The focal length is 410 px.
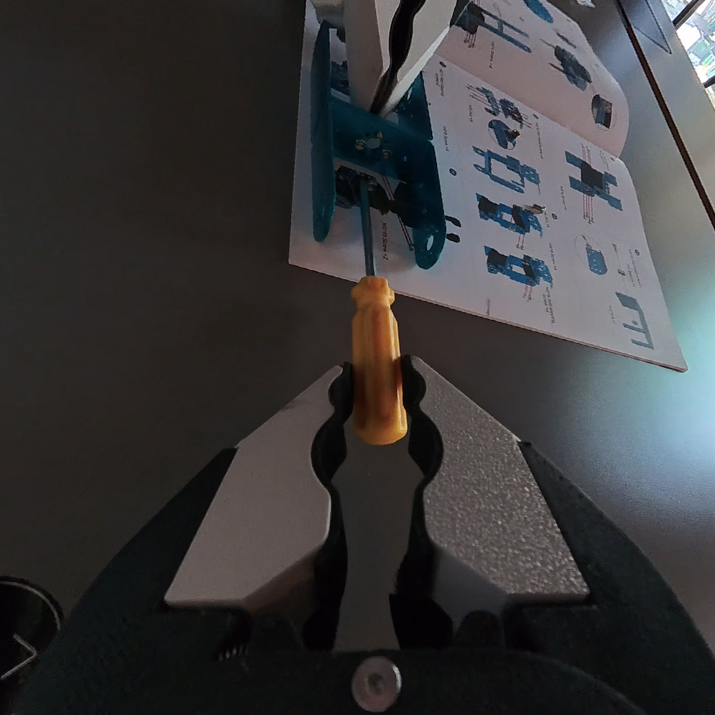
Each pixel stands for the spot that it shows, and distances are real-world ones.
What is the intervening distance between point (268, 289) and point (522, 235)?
175 millimetres

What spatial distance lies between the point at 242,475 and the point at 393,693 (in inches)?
2.05

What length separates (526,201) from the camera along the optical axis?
28.0 cm

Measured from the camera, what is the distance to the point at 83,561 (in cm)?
11.1

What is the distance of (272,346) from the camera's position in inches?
6.38

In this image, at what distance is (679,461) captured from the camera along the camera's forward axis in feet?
0.76

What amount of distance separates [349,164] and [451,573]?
8.22 inches

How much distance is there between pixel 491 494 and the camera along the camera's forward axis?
3.05 inches

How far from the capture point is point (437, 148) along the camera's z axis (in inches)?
10.36

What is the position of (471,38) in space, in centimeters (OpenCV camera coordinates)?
(8.7, -23.0, 32.2)

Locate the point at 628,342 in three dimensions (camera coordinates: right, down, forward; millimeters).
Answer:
(182, -8, 262)

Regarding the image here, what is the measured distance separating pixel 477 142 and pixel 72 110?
22.5cm

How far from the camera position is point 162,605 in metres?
0.06

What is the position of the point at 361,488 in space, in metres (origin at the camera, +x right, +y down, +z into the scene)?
(0.002, 0.051, 0.150)

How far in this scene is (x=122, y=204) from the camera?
6.48 inches

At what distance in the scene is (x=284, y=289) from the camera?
0.18m
